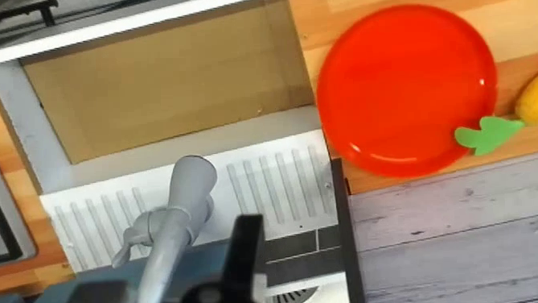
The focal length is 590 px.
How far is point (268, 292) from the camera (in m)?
0.572
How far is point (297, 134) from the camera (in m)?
0.624
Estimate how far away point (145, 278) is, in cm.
46.3
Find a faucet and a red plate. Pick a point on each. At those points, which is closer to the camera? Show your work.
Faucet: pixel (164, 229), depth ≈ 51.3 cm
Red plate: pixel (408, 72), depth ≈ 59.3 cm
Compare the depths: 51.3 < 59.3
Closer: faucet
